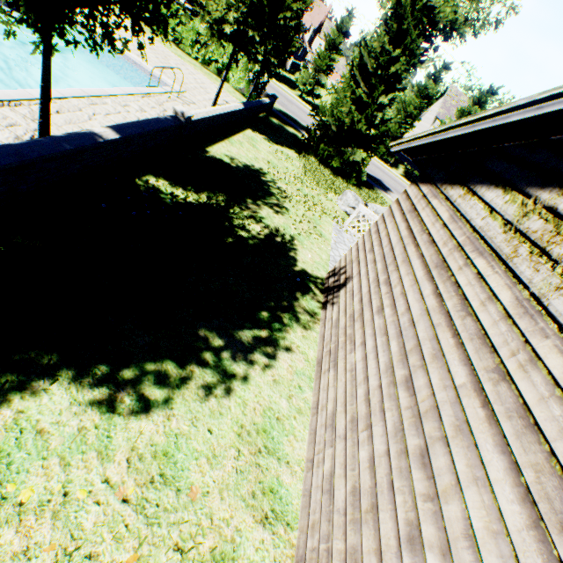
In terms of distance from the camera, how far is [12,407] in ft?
9.47

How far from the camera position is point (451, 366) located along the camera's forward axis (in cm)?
286

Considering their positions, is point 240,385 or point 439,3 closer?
point 240,385

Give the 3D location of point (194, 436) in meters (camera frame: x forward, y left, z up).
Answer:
(3.60, 1.11, -1.99)

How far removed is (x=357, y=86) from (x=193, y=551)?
1797 centimetres

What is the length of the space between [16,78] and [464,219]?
553 inches

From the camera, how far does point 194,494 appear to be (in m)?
3.20

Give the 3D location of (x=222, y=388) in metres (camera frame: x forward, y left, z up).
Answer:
(4.23, 0.89, -1.60)

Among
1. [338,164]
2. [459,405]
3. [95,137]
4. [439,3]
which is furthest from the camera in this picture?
[338,164]

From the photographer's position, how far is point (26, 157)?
413 centimetres

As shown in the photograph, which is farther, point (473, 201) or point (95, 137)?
point (95, 137)

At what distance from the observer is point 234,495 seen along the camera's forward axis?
3.40 meters

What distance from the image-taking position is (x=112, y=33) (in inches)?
174

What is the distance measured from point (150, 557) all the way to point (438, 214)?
5710 mm

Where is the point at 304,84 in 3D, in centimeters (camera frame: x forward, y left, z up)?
(3170, -263, 2224)

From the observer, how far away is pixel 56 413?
9.96ft

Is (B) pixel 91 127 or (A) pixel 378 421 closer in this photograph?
(A) pixel 378 421

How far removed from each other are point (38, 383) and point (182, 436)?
1714mm

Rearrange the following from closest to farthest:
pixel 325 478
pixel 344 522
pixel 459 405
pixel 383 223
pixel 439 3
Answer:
pixel 459 405, pixel 344 522, pixel 325 478, pixel 383 223, pixel 439 3

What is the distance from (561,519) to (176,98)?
14255 mm

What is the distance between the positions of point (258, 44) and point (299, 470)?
1382 cm

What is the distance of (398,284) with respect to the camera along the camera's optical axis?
4527 millimetres

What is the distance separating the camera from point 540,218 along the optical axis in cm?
289
